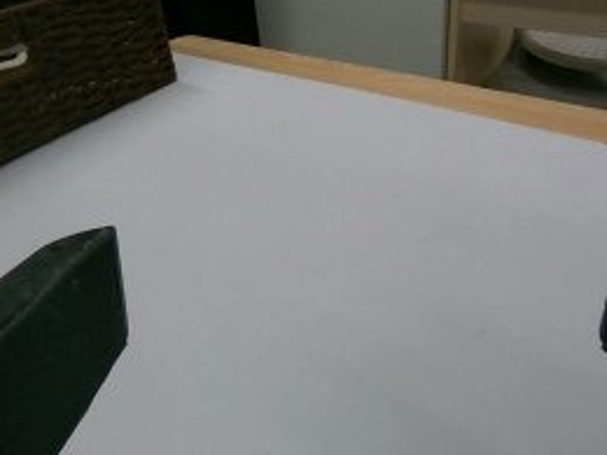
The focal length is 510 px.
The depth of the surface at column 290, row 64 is 62.1 cm.
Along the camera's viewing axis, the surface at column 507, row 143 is 39.7 cm out.
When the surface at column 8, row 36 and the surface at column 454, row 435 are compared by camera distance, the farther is the surface at column 8, row 36.
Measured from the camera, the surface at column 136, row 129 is 48.9 cm away.
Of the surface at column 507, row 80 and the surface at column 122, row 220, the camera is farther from the surface at column 507, row 80.
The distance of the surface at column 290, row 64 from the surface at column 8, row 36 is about 30.8 cm.
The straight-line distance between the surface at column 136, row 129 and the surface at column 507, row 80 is 164.6 cm.
